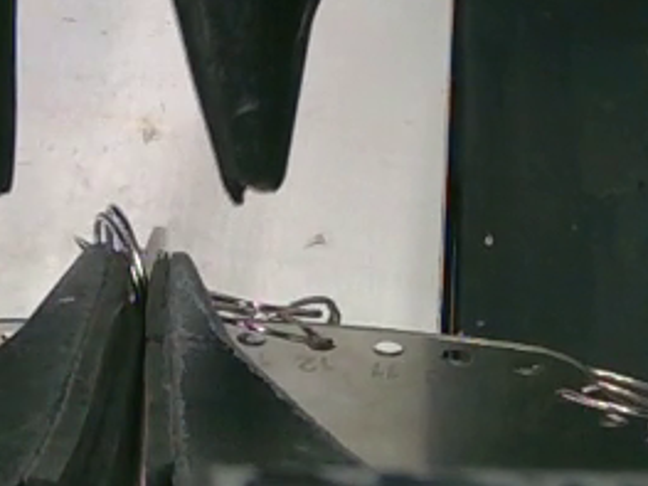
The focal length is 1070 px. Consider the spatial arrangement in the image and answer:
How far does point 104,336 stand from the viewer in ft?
0.353

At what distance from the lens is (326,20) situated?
1.254 feet

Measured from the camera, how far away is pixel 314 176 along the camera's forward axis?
34.6cm

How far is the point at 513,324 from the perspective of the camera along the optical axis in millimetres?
318

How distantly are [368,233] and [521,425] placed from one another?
0.251ft

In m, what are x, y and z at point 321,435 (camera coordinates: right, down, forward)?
(0.000, 0.015, 0.084)

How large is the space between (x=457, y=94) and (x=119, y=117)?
11.4 centimetres

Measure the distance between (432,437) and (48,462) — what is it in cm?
21.0

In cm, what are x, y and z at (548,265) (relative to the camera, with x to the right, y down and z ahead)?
(6.5, 0.6, 32.9)

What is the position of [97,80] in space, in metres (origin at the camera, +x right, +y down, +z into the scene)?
(-0.080, -0.057, 0.366)

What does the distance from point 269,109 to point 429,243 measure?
7.49 inches

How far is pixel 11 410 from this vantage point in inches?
3.40

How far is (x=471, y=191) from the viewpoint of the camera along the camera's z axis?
13.47 inches

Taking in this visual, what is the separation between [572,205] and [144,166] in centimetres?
13.5

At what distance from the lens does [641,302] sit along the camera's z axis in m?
0.323

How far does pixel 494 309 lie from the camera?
1.052 ft

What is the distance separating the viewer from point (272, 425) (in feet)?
0.284

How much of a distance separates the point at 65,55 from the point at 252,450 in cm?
31.5
